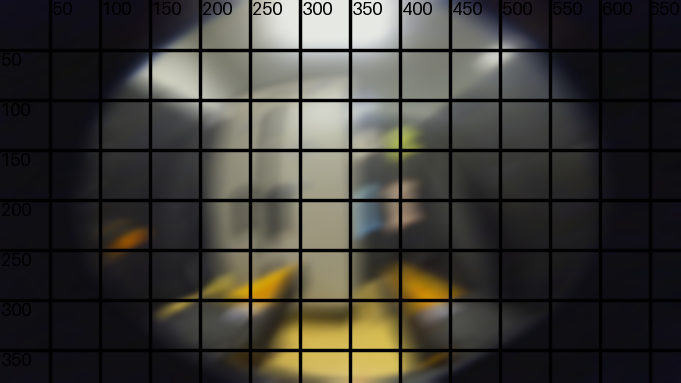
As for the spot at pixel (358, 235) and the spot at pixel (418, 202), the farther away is the spot at pixel (418, 202).
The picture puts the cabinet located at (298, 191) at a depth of 46.2 cm.
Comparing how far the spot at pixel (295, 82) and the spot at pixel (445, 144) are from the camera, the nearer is the spot at pixel (295, 82).
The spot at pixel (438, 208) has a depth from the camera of 103.2 cm.
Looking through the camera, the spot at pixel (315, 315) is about 54.0 cm away.
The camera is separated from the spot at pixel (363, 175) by 106.2 cm.
